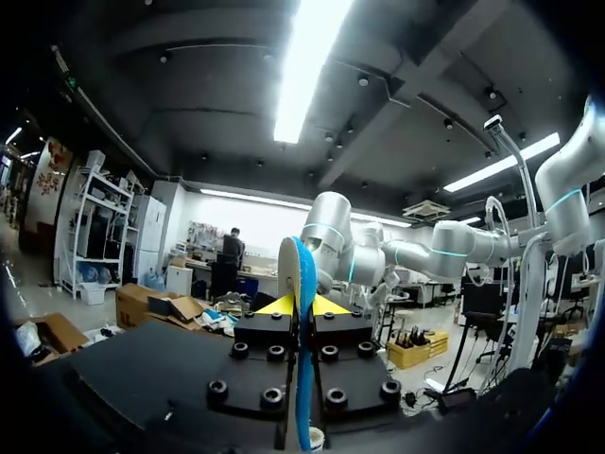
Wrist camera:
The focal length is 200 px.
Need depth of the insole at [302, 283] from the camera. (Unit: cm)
about 10 cm

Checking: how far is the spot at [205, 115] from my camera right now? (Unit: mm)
about 2975 mm

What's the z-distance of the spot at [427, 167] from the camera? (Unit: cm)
about 378 cm

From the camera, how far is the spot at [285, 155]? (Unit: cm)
about 423 cm

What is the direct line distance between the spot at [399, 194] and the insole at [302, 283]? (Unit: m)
about 6.00 m

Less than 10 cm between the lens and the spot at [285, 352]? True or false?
true

